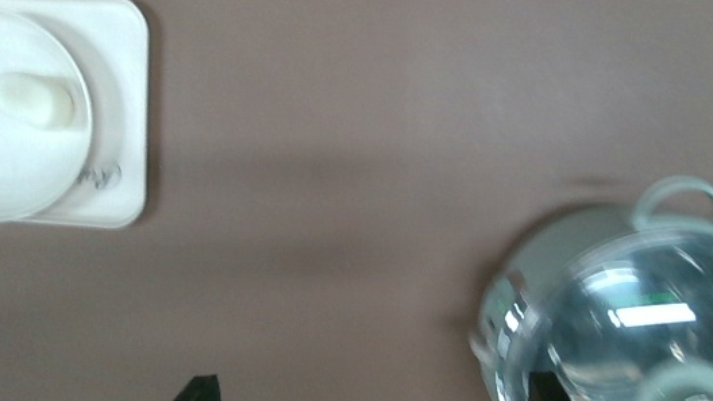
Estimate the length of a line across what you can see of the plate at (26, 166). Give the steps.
Actual span ~ 18.4 cm
Opposite edges: (33, 22), (33, 214)
Apparent span = 214 - 22 = 192 px
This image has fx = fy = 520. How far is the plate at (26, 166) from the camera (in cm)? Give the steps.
Depth = focal length * actual span / apparent span = 520 * 18.4 / 192 = 49.8 cm
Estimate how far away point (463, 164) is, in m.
0.502
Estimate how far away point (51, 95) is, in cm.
48.8
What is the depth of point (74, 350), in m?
0.534
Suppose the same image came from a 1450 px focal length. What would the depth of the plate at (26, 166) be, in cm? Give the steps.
Depth = focal length * actual span / apparent span = 1450 * 18.4 / 192 = 139.0 cm
